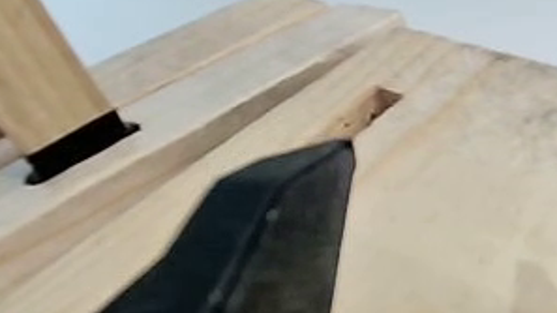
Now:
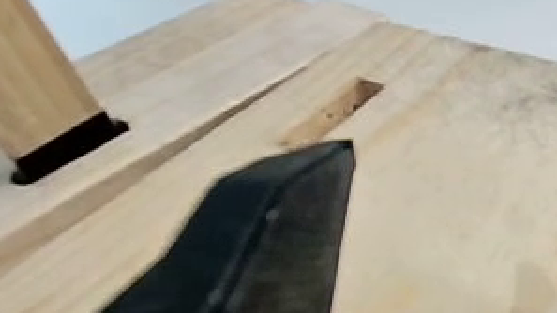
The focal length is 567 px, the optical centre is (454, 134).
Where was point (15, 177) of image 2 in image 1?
[30, 178]
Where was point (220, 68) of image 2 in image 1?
[237, 72]
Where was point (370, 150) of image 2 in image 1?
[387, 164]
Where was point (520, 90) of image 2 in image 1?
[543, 103]
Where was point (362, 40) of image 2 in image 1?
[381, 45]
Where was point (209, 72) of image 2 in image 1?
[225, 76]
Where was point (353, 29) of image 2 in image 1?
[371, 33]
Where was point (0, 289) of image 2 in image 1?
[12, 303]
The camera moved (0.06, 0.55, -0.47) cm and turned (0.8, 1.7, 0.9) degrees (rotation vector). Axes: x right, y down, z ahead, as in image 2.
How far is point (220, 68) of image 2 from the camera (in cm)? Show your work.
In image 1: (237, 72)
Lens distortion: small
With the camera's turn undone = (237, 72) rotated by (-0.8, -1.7, -0.9) degrees = (217, 83)
Shift in y = 83 − 68 = 15 px
Pixels from centre = 83 − 134 = -51 px
Depth = (focal length × move down − pixels from centre × move ahead) ÷ shift = (567 × 0.55 − (-51) × (-0.47)) ÷ 15 = (311.85 − 23.97) ÷ 15 = 287.88 ÷ 15 = 19.2 cm
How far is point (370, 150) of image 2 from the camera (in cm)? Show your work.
In image 1: (387, 164)
Lens distortion: small
With the camera's turn undone = (387, 164) rotated by (-0.8, -1.7, -0.9) degrees = (370, 173)
Shift in y = 173 − 150 = 23 px
Pixels from centre = 173 − 134 = 39 px
Depth = (focal length × move down − pixels from centre × move ahead) ÷ shift = (567 × 0.55 − 39 × (-0.47)) ÷ 23 = (311.85 − (-18.33)) ÷ 23 = 330.18 ÷ 23 = 14.4 cm
